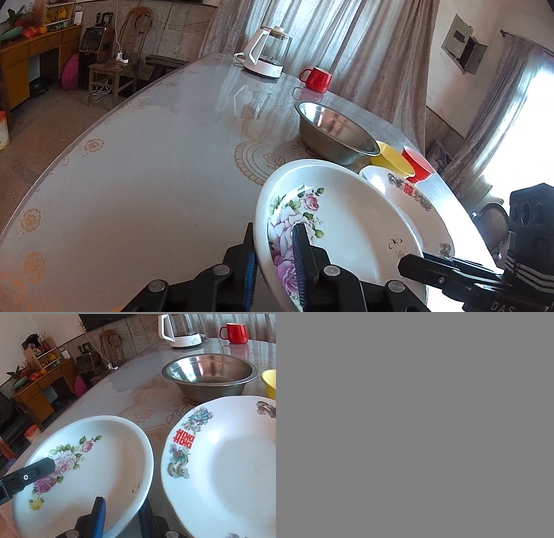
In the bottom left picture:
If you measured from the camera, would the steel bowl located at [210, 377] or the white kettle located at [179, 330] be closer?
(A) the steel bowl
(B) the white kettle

A

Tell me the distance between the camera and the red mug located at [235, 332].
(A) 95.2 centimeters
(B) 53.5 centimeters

B

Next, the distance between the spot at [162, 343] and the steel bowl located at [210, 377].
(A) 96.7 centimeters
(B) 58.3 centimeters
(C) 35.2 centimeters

B

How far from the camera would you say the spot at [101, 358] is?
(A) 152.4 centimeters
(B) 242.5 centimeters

B

